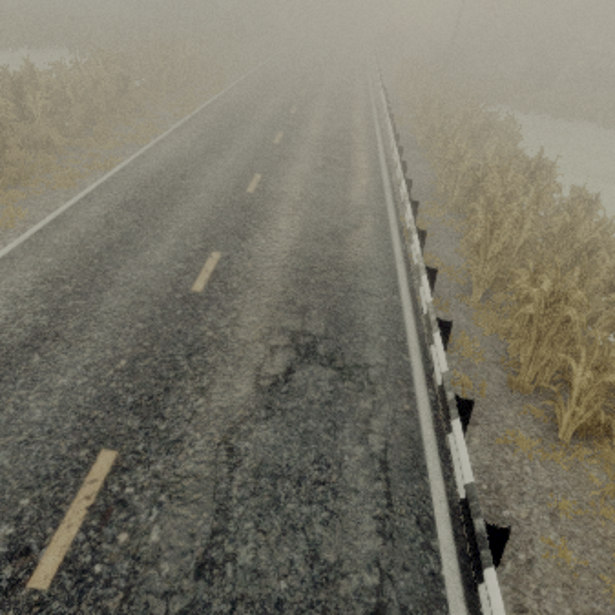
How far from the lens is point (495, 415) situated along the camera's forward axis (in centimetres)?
796

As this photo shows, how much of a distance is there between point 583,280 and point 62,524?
850 cm

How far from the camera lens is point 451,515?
6.01 m

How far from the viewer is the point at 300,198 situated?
15.4 metres

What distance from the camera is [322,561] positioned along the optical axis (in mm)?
5279

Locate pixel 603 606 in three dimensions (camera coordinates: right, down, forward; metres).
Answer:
(2.92, 2.94, 5.19)

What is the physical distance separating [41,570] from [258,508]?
1967 millimetres

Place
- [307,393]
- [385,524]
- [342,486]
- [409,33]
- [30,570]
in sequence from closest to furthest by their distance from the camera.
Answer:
1. [30,570]
2. [385,524]
3. [342,486]
4. [307,393]
5. [409,33]

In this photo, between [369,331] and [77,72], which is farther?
[77,72]

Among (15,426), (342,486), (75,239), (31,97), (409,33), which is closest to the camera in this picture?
(342,486)

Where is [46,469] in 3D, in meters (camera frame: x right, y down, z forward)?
(-2.65, 1.70, 6.11)

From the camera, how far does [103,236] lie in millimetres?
12022

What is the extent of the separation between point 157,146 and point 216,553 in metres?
15.8

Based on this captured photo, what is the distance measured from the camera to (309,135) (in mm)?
22170

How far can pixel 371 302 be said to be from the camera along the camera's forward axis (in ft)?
34.3

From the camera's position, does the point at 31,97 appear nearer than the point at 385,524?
No

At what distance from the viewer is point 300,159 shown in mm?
18876

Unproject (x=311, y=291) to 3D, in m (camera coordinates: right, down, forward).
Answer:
(0.11, -0.24, 10.54)

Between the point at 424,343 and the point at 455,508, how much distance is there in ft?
12.2

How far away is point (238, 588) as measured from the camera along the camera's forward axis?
4.94m

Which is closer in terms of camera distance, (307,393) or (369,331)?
(307,393)
